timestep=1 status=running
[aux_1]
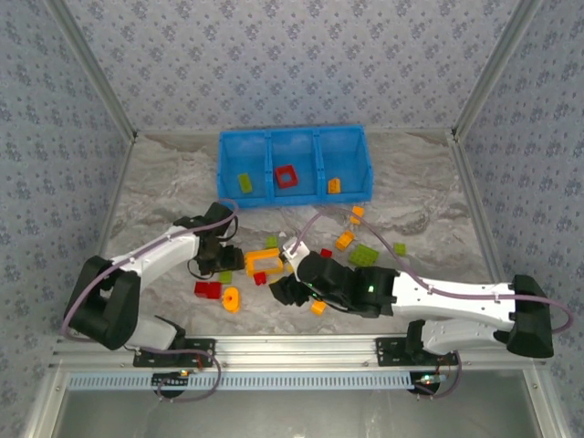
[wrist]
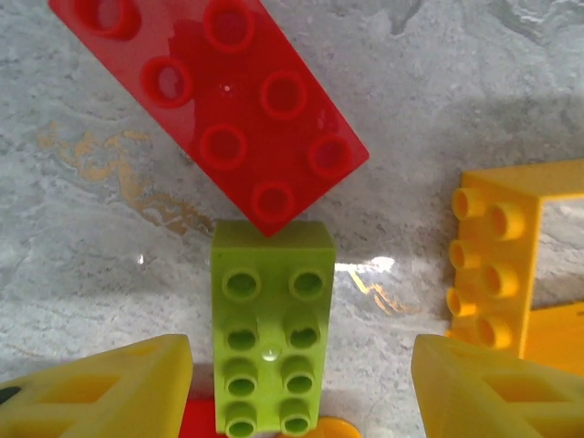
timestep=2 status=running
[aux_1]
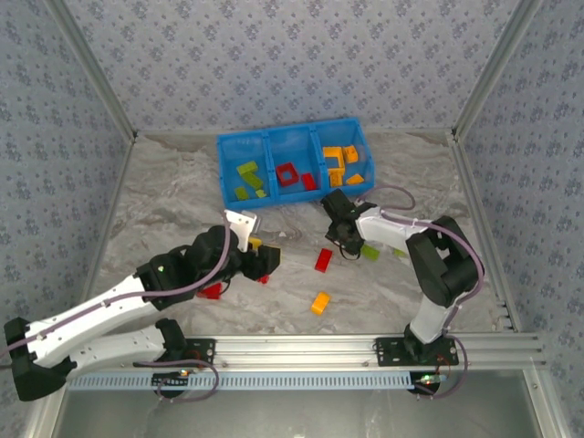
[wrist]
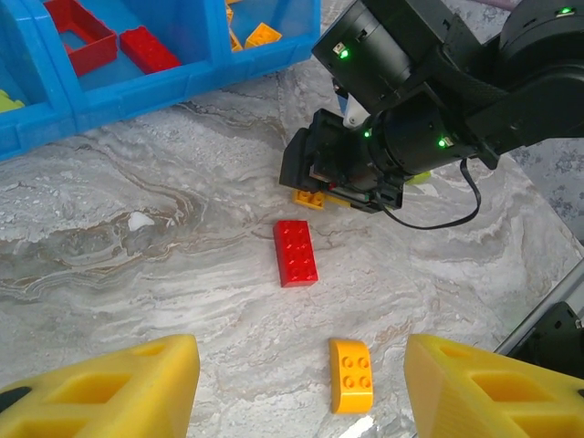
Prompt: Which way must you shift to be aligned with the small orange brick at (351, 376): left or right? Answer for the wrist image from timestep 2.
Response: Looks like right.

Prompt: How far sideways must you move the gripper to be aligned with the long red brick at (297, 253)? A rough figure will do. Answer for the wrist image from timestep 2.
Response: 3 millimeters to the left.

